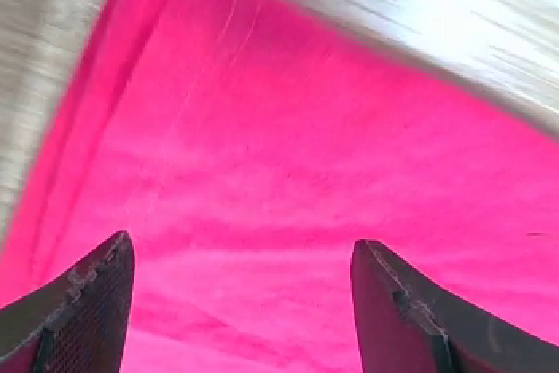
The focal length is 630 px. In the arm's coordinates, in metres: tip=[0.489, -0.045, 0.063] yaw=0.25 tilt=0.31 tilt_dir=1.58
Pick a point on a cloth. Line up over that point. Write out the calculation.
Cloth: at (225, 129)
Where the gripper would land: (237, 154)
Offset right in the image ≈ -0.003 m
Offset up in the image ≈ 0.009 m
Image right, in the arm's axes = (cos(yaw), sin(yaw)) = (cos(0.25), sin(0.25)) = (0.969, 0.247)
Image up, in the arm's axes = (-sin(yaw), cos(yaw)) = (-0.247, 0.969)
Move = offset right × image right + offset up × image up = -0.003 × (0.969, 0.247) + 0.009 × (-0.247, 0.969) = (-0.005, 0.008) m
Target = tip + move = (0.489, -0.045) + (-0.005, 0.008) = (0.484, -0.037) m
Length of the move = √((-0.005)² + 0.008²) = 0.009 m
Lined up before the move (within 0.02 m)? 0.009 < 0.02, so yes
